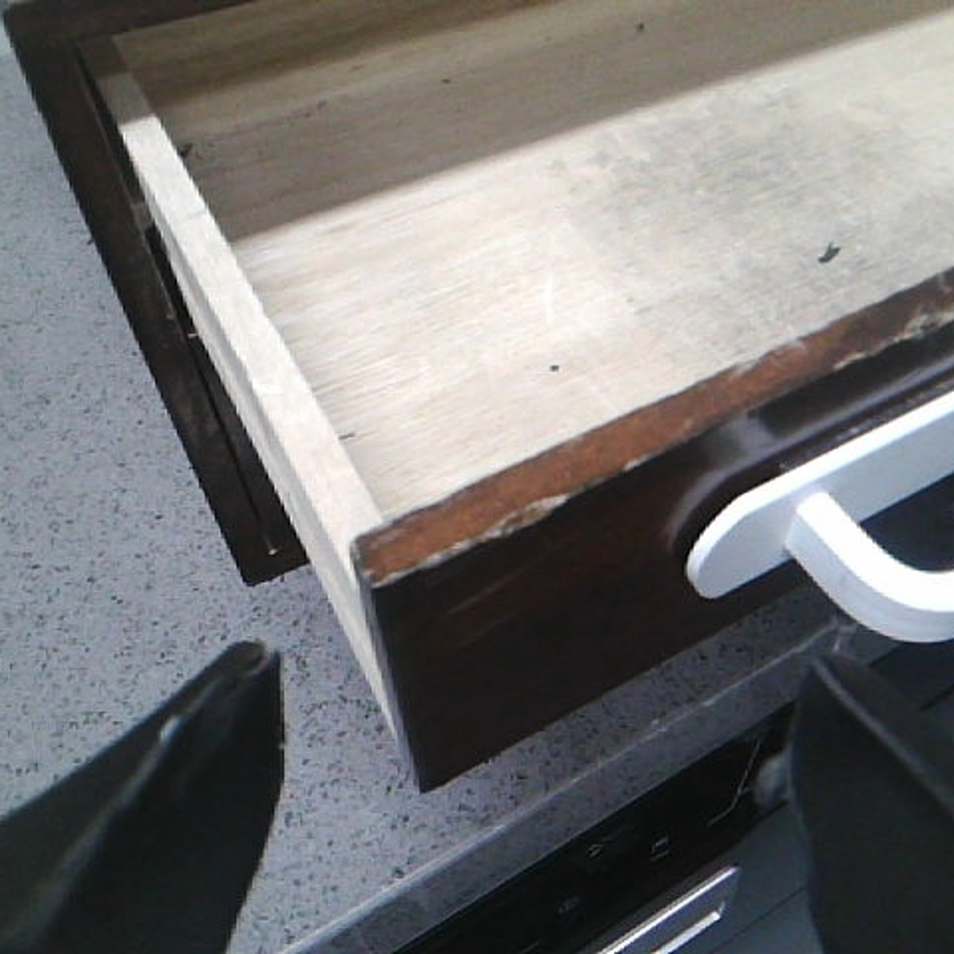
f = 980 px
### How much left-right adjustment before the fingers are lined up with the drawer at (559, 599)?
right by 0.4 cm

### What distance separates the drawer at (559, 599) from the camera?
about 16.2 cm

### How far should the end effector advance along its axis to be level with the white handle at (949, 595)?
about 4.5 cm

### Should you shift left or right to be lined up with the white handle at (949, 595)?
right

